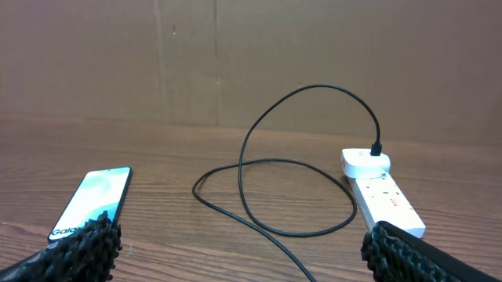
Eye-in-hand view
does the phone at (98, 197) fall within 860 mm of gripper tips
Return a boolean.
True
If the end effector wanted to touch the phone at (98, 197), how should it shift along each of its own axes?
Left 228 mm, down 165 mm, forward 237 mm
